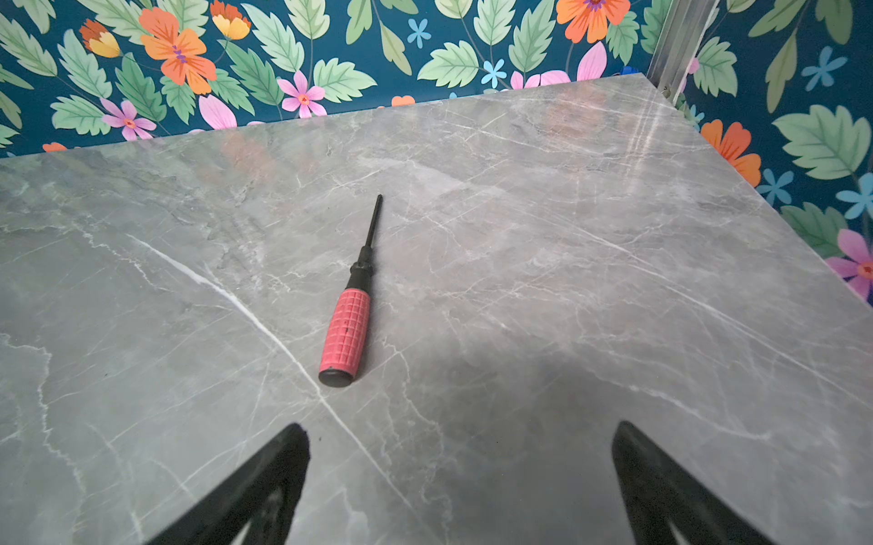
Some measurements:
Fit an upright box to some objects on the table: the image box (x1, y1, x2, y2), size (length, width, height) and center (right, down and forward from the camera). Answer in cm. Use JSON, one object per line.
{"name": "red screwdriver", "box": [318, 194, 383, 387], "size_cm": [11.3, 2.0, 2.1], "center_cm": [-4.9, 1.4, 20.7]}

